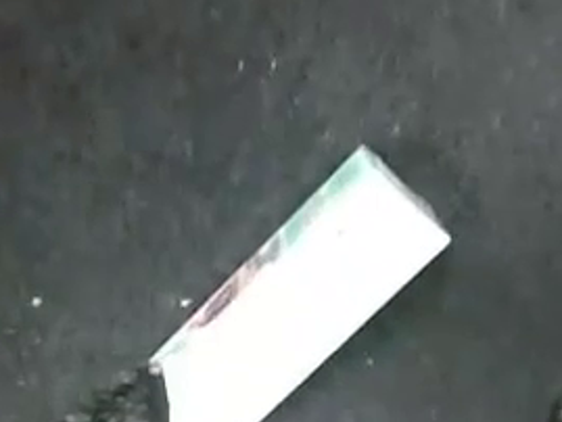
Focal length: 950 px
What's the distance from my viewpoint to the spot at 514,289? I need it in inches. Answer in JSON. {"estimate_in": 6.2}
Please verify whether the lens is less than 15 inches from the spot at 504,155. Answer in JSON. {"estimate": true}
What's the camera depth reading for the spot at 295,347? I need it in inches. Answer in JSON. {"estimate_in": 5.8}
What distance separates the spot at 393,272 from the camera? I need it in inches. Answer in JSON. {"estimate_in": 5.7}
